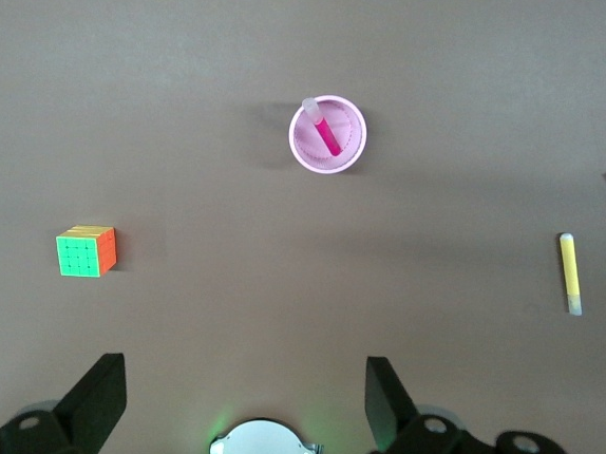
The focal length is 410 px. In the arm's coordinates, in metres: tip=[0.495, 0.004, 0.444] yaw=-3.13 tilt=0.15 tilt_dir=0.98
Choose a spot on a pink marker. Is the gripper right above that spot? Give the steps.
Pink marker: pixel (308, 105)
Spot straight below the gripper: (290, 203)
Offset right in the picture: about 0.027 m
Offset up in the picture: about 0.131 m
Picture right, in the arm's axes = (cos(yaw), sin(yaw)) = (cos(-3.13), sin(-3.13)) = (-1.000, -0.012)
Picture up, in the arm's axes = (-sin(yaw), cos(yaw)) = (0.012, -1.000)
Move = offset right * picture right + offset up * picture up = 0.027 * (-1.000, -0.012) + 0.131 * (0.012, -1.000) = (-0.025, -0.131) m
Target = tip + move = (0.495, 0.004) + (-0.025, -0.131) = (0.470, -0.127) m
Length of the move = sqrt((-0.025)^2 + (-0.131)^2) = 0.133 m
Lined up (within 0.02 m)? 0.133 >= 0.02, so no
